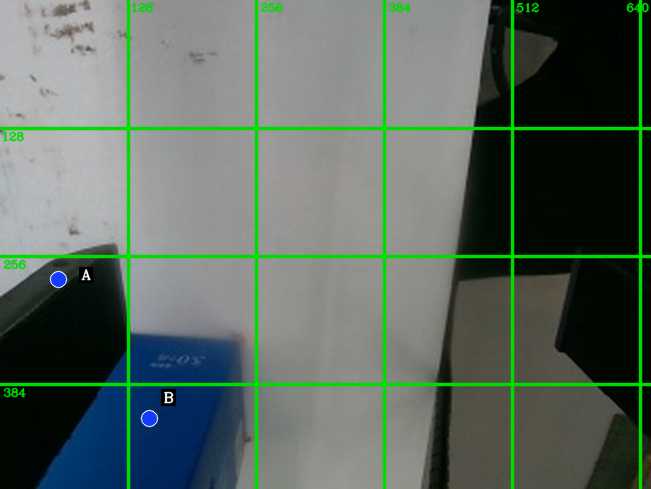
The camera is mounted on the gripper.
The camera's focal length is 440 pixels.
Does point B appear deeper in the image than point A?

yes

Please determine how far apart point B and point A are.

19.4 cm

